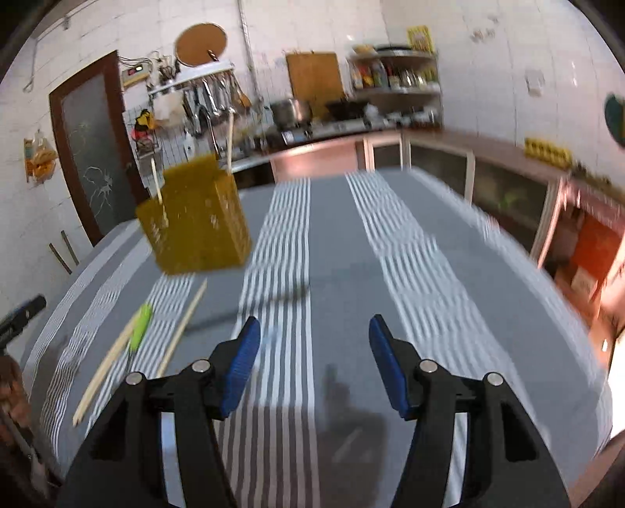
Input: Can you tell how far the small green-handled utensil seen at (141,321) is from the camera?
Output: 261 millimeters
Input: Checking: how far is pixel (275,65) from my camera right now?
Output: 1315 millimeters
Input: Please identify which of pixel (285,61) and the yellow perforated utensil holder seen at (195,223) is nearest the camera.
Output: The yellow perforated utensil holder seen at (195,223)
